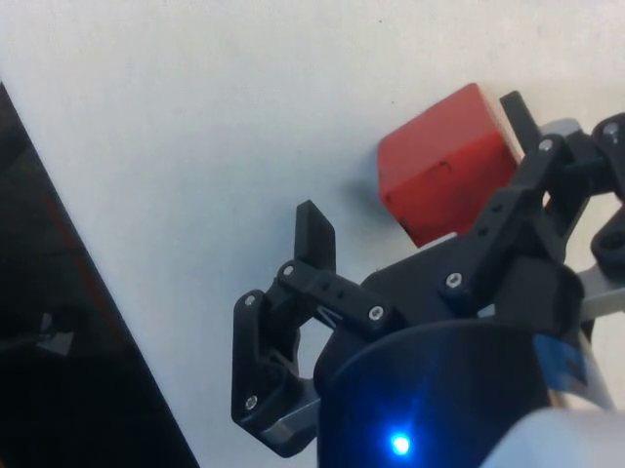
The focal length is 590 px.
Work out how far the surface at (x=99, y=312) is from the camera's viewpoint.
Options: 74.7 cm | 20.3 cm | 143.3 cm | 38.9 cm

143.3 cm

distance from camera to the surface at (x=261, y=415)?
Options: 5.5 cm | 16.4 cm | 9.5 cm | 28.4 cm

16.4 cm

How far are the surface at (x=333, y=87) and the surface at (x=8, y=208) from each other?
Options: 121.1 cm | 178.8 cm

121.1 cm

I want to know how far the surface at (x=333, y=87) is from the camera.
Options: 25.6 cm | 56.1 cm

25.6 cm

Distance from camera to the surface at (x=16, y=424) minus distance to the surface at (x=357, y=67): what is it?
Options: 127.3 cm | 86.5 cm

127.3 cm

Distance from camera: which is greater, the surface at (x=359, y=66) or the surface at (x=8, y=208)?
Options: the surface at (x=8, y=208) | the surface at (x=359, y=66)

the surface at (x=8, y=208)

